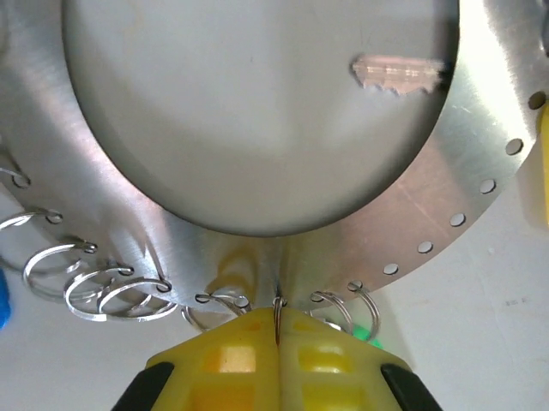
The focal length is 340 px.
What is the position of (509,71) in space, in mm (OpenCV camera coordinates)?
(56, -32, 79)

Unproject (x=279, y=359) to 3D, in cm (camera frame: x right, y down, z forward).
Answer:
(0.1, 3.0, 6.5)

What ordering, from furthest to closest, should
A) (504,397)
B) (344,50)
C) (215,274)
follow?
(504,397)
(215,274)
(344,50)

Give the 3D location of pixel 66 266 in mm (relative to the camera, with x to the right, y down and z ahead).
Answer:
(-60, 18, 97)

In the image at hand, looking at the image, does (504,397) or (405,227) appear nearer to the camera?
(405,227)

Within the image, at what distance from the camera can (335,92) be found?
0.270ft

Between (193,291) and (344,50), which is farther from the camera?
(193,291)

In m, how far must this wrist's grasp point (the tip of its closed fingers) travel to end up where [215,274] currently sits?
0.023

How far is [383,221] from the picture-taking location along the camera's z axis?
94 mm

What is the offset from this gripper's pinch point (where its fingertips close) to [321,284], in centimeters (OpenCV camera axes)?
(1.3, -1.0, 0.8)

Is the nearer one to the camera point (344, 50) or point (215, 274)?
point (344, 50)

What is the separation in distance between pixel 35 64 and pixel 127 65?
0.019 m

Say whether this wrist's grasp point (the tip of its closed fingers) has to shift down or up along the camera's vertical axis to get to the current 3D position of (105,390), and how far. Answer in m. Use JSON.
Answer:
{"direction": "down", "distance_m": 0.034}

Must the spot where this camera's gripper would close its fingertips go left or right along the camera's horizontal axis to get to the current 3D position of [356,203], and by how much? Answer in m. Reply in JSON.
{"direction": "right", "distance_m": 0.022}

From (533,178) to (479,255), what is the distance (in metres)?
0.027

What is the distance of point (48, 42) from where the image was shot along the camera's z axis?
0.240 ft

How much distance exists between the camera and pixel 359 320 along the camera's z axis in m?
0.113

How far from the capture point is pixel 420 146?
0.291 feet

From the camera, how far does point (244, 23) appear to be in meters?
0.075

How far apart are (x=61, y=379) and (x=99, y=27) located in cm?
11.7

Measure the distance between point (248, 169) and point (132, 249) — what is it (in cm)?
4.0

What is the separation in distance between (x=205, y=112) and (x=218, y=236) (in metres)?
0.034

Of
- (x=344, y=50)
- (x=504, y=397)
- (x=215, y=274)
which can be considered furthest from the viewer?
(x=504, y=397)

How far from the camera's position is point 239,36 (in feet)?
0.250

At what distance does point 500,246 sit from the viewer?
104 mm

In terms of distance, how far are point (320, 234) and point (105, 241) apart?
6.0 centimetres

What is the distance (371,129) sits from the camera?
8.7cm
